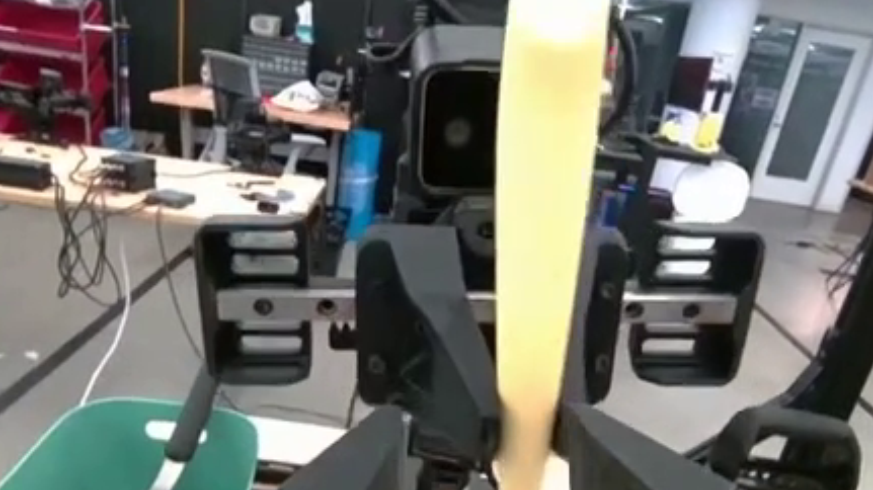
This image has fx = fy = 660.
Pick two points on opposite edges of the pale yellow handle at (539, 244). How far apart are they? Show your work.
Physical size ≈ 1.7 cm
Edge pixels: (498, 240), (580, 248)
Size in pixels = √((580 - 498)² + (248 - 240)²) = 82 px
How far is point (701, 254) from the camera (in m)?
0.222
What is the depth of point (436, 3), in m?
0.242
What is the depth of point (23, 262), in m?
3.302
